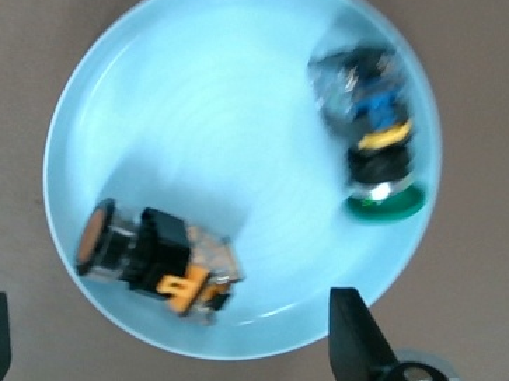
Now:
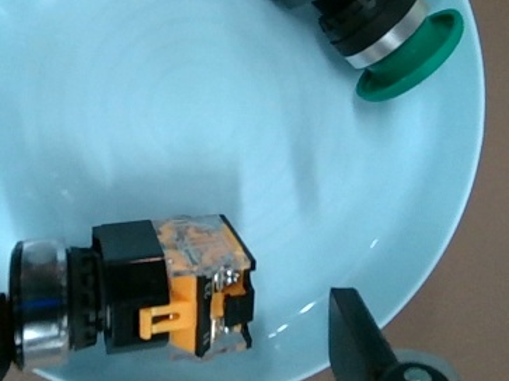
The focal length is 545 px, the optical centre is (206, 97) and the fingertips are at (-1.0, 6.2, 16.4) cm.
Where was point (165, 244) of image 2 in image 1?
[190, 241]
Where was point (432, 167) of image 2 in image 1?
[362, 270]
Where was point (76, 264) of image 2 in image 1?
[142, 229]
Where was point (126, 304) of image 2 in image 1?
[159, 267]
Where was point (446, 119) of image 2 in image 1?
[385, 247]
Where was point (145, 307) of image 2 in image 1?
[170, 274]
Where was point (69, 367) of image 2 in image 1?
[93, 285]
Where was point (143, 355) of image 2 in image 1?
[147, 300]
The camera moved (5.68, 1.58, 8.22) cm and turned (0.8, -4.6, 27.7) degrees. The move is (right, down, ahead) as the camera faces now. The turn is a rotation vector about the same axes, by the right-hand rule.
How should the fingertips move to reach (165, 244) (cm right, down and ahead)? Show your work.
Same point in image 1: (190, 241)
Lens distortion: small
Without the rotation = (190, 241) rotated by (-0.8, 4.6, -27.7) degrees = (303, 230)
Shift in x = 303 - 165 = 138 px
Pixels from centre = 303 - 206 = 97 px
Depth = (focal length * move right - pixels from centre * move ahead) / shift = (545 * 5.68 - 97 * 8.22) / 138 = (3095.6 - 797.34) / 138 = 2298.26 / 138 = 16.7 cm
Right of the camera = (x - centre x) * depth / focal length = (165 - 206) * 16.7 / 545 = -1.3 cm
Down from the camera = (y - centre y) * depth / focal length = (244 - 97) * 16.7 / 545 = 4.5 cm
From the fingertips = (right, down, depth) - fingertips = (-1.3, 4.5, 16.7) - (-1.0, 6.2, 16.4) = (-0.3, -1.7, 0.3) cm
Between the fingers? maybe
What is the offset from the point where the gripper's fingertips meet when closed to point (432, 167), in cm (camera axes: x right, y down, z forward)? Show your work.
Same point in image 1: (362, 270)
Lens distortion: small
Without the rotation = (362, 270) rotated by (-0.8, 4.6, -27.7) degrees = (477, 177)
Shift in x = 477 - 432 = 45 px
Pixels from centre = 477 - 206 = 271 px
Depth = (focal length * move right - pixels from centre * move ahead) / shift = (545 * 5.68 - 271 * 8.22) / 45 = (3095.6 - 2227.62) / 45 = 867.98 / 45 = 19.3 cm
Right of the camera = (x - centre x) * depth / focal length = (432 - 206) * 19.3 / 545 = 8.0 cm
Down from the camera = (y - centre y) * depth / focal length = (167 - 97) * 19.3 / 545 = 2.5 cm
From the fingertips = (right, down, depth) - fingertips = (8.0, 2.5, 19.3) - (-1.0, 6.2, 16.4) = (9.0, -3.7, 2.9) cm
Between the fingers? no
